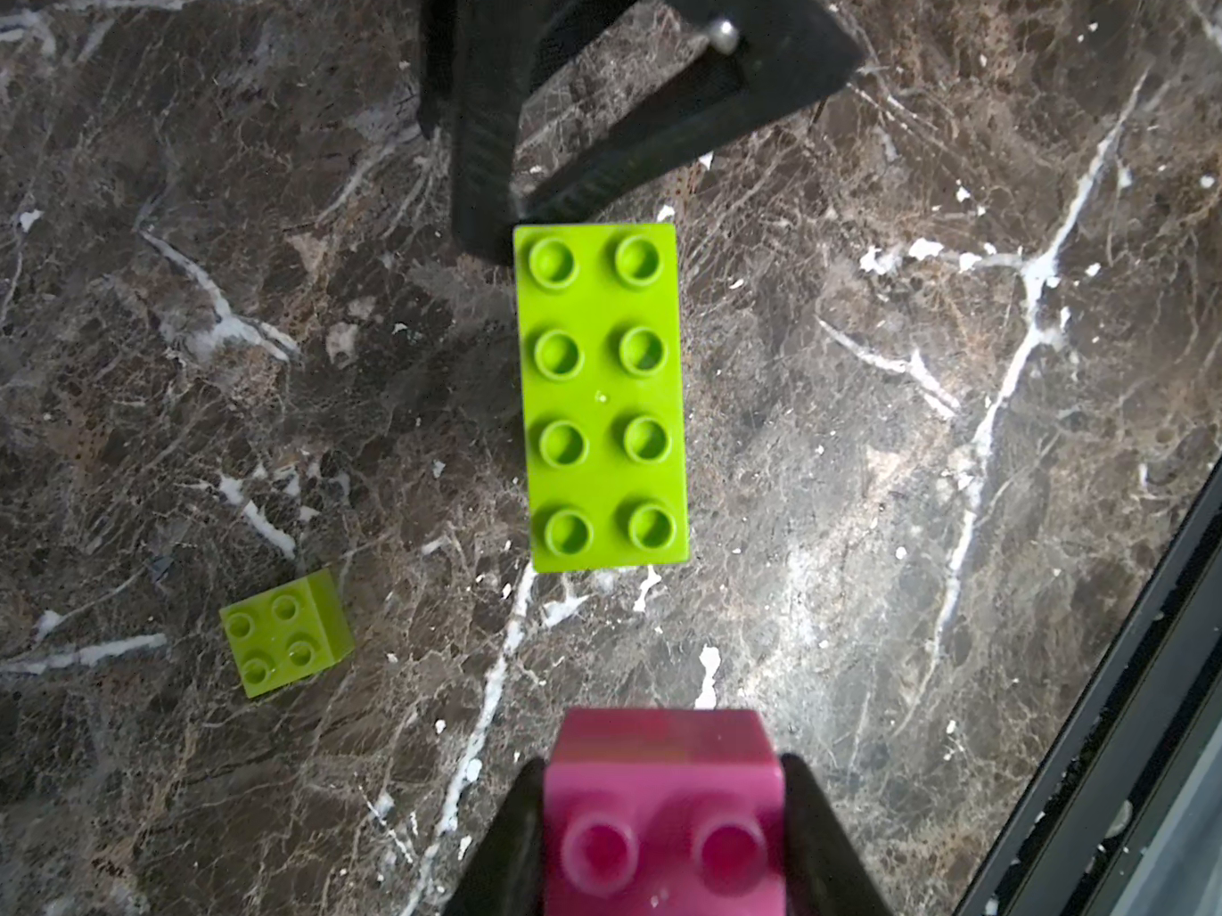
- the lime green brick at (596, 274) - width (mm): 31
